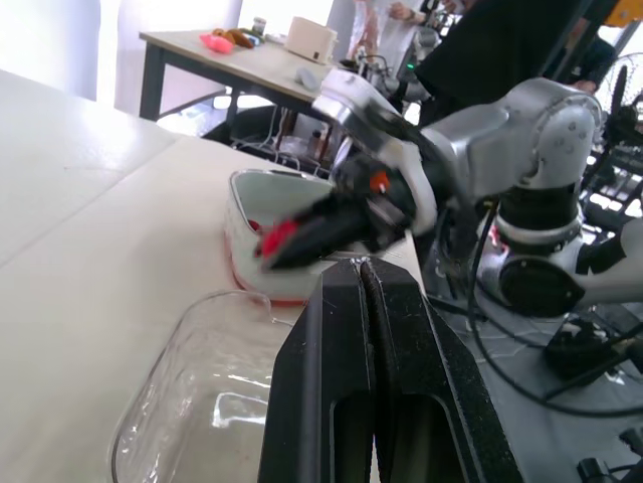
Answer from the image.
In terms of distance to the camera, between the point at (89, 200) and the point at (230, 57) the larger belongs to the point at (230, 57).
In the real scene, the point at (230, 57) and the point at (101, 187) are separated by 0.88 m, point to point.
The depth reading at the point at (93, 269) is 0.34 m.
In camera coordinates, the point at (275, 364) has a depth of 0.06 m.
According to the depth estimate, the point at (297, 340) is 0.07 m from the camera.
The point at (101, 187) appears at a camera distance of 0.45 m.
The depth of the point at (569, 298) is 0.33 m.
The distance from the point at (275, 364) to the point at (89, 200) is 0.44 m.
